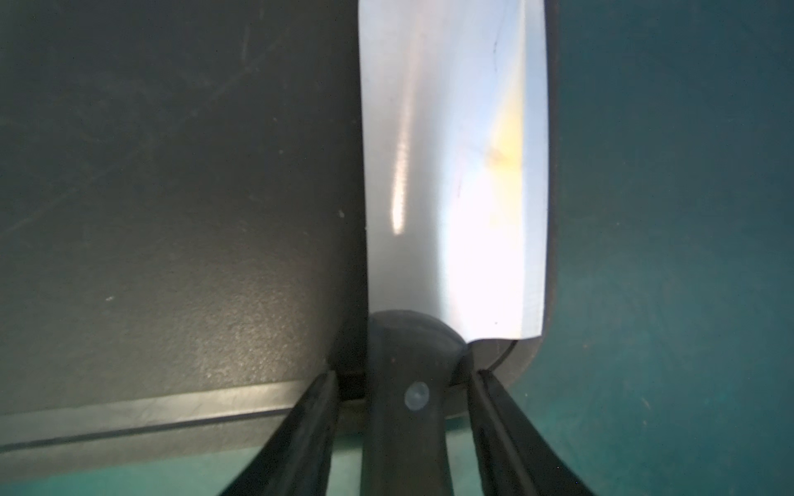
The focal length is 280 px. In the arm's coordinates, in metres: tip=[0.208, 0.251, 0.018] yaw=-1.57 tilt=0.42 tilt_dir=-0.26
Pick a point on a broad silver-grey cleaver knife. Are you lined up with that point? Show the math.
Broad silver-grey cleaver knife: pixel (453, 57)
Where the gripper would land: (410, 400)
Offset right in the picture ≈ 0.014 m
Offset up in the picture ≈ 0.108 m
Picture right, in the arm's axes = (cos(yaw), sin(yaw)) = (cos(-1.57), sin(-1.57)) = (0.001, -1.000)
Picture up, in the arm's axes = (-sin(yaw), cos(yaw)) = (1.000, 0.001)
Move = offset right * picture right + offset up * picture up = 0.014 * (0.001, -1.000) + 0.108 * (1.000, 0.001) = (0.108, -0.014) m
New position = tip + move = (0.208, 0.251) + (0.108, -0.014) = (0.316, 0.237) m
Distance to move = sqrt(0.108^2 + (-0.014)^2) = 0.109 m
Lined up (within 0.02 m)? 0.109 >= 0.02, so no
